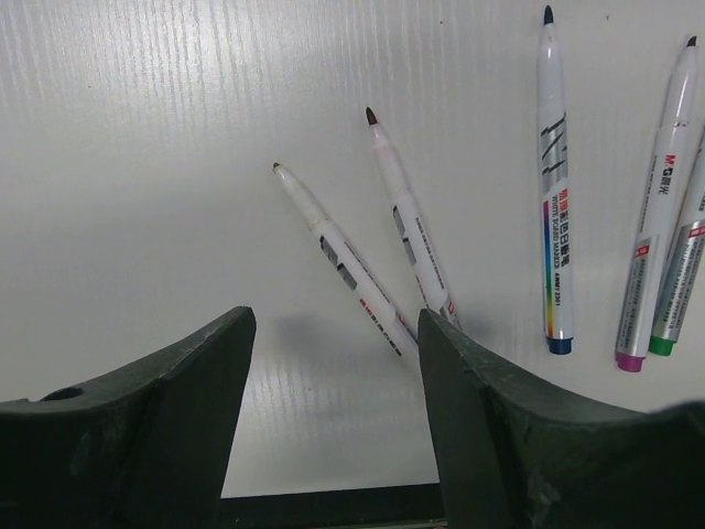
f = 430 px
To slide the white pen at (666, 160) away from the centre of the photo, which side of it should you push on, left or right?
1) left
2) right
1)

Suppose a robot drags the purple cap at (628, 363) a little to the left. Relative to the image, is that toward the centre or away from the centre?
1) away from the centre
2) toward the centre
2)

